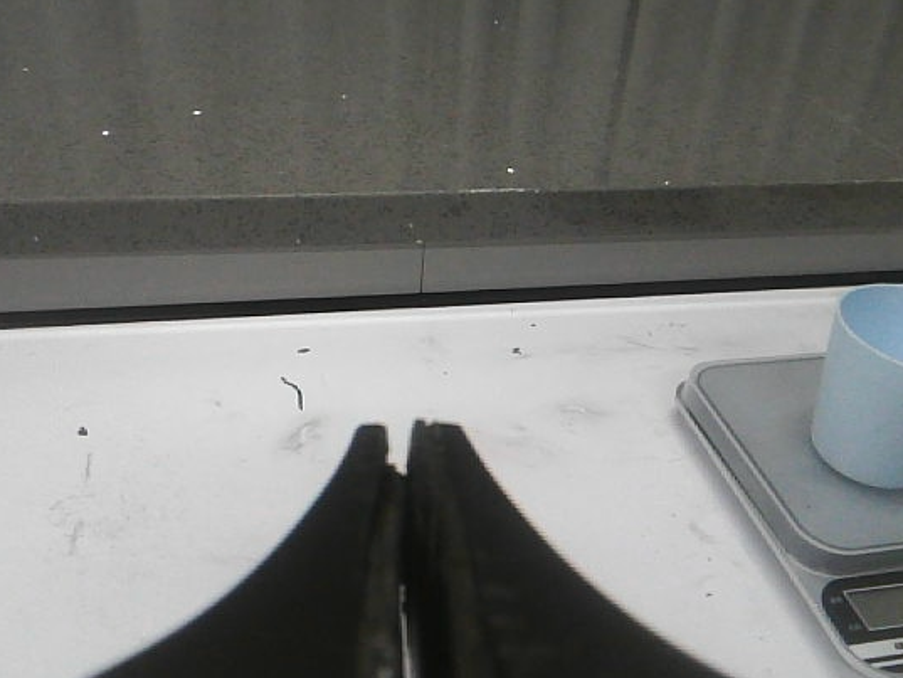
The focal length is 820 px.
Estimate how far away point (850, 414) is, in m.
0.403
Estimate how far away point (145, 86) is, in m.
0.701
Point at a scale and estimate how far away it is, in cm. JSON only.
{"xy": [861, 550], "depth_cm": 38.6}
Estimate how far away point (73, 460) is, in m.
0.465
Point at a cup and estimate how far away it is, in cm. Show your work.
Location: (880, 421)
Edges: (881, 285), (881, 487)
Size in the image = 487 − 285 = 202 px
Physical size ≈ 10.0 cm
Distance from the camera = focal length × physical size / size in the image = 820 × 10.0 / 202 = 40.6 cm
